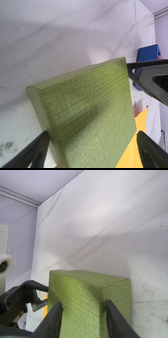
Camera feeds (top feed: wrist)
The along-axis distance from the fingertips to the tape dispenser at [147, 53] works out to 29.5 centimetres.
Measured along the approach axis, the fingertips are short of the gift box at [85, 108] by 1.2 centimetres.
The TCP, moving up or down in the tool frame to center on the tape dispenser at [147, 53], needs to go 2.2 centimetres up.
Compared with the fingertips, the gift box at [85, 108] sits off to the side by 0.9 centimetres to the left.
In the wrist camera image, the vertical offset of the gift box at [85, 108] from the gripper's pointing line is 2.3 centimetres up.
